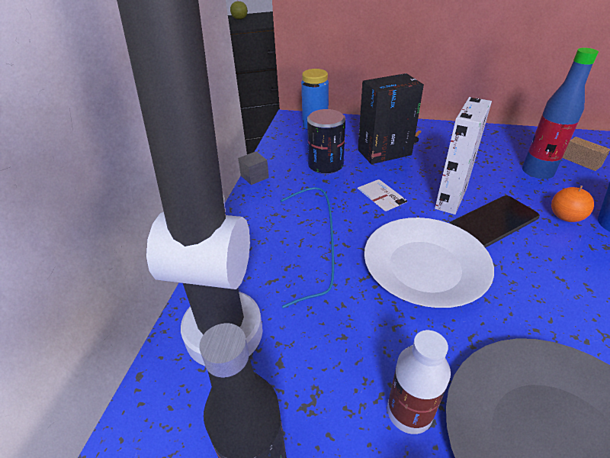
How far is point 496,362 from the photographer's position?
48.3 centimetres

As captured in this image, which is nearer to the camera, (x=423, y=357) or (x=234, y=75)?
(x=423, y=357)

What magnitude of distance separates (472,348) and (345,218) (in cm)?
29.9

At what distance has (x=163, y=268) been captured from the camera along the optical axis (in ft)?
1.339

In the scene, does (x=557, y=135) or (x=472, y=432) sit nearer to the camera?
(x=472, y=432)

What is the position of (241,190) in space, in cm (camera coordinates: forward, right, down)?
(78.9, -12.4, -7.5)

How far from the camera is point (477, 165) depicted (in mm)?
834

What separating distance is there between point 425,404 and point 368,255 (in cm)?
26.0

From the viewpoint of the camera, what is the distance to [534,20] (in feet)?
2.817

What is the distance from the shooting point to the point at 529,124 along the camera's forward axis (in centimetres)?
100.2

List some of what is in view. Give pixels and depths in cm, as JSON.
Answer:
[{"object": "bottle", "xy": [560, 119], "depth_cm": 71.4}, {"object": "plate", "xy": [429, 262], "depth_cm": 62.3}, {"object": "jar", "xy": [314, 92], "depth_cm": 89.4}, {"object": "phone", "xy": [496, 220], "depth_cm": 68.9}]

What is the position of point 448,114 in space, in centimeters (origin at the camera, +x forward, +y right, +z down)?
(102.6, 36.5, -29.1)

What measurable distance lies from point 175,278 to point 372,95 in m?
0.532

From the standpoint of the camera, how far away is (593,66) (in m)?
0.892

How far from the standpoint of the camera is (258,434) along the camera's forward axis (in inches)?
11.91

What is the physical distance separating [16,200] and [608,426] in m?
0.690

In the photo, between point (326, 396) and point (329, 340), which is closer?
point (326, 396)

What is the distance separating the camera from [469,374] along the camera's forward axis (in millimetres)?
469
